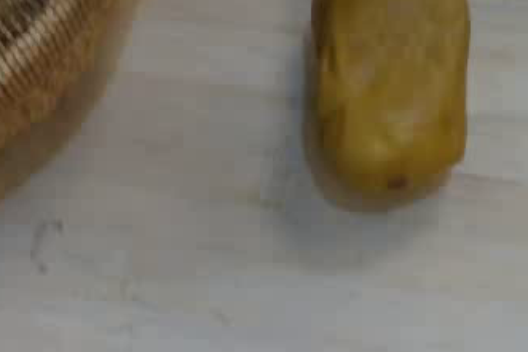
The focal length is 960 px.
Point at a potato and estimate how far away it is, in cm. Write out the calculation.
Location: (386, 70)
Edges: (311, 72), (466, 72)
Apparent span = 466 - 311 = 155 px
Actual span ~ 5.3 cm
Distance from the camera = focal length * actual span / apparent span = 960 * 5.3 / 155 = 32.8 cm
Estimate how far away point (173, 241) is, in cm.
37.7
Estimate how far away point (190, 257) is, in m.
0.37
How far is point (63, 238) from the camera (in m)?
0.38
